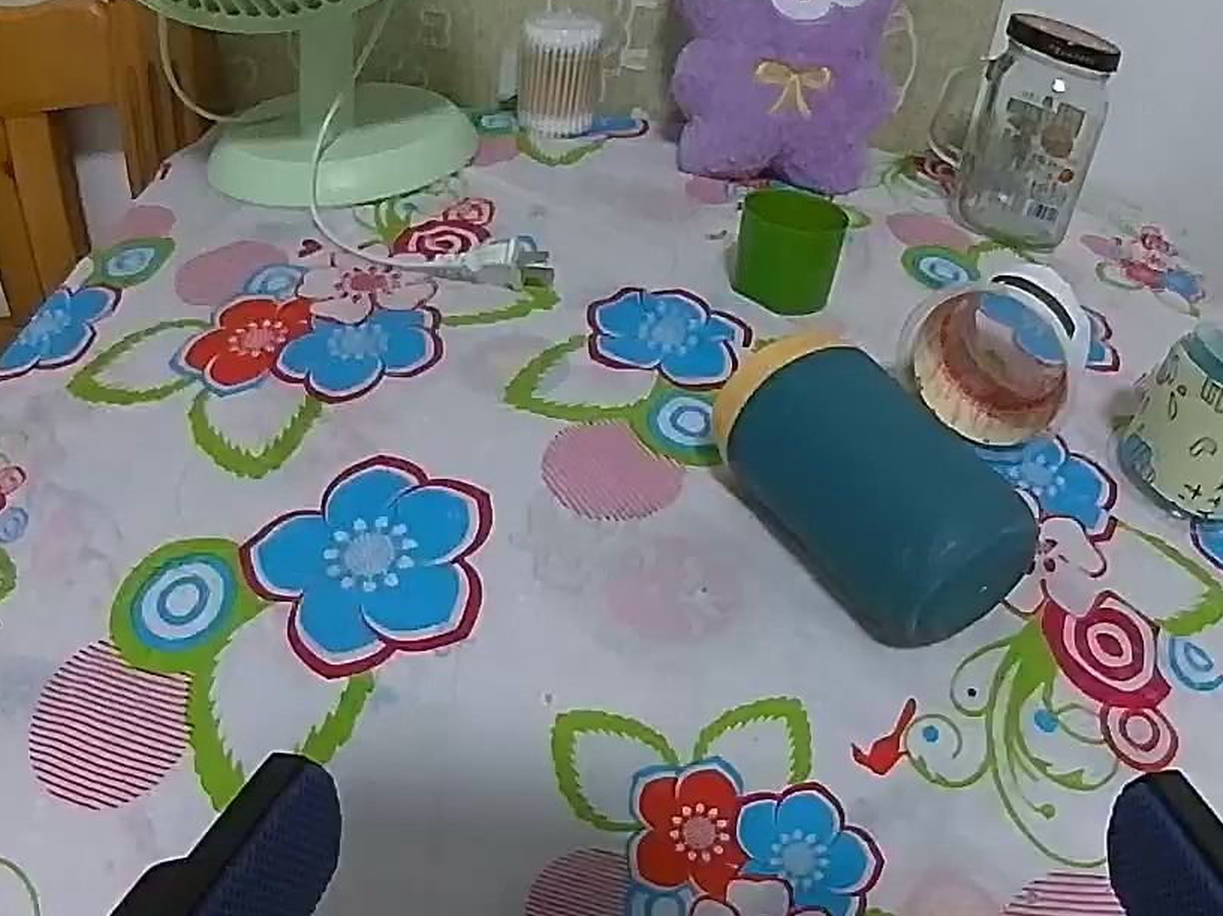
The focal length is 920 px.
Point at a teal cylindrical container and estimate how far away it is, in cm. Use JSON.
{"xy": [889, 505], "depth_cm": 28.3}
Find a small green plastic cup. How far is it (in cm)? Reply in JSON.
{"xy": [789, 235], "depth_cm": 41.8}
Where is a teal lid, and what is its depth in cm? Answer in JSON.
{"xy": [1222, 356], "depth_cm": 34.7}
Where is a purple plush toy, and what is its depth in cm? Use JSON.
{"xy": [782, 87], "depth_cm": 51.7}
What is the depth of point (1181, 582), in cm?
34.5
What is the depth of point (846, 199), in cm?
56.9
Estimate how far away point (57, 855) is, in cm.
19.4
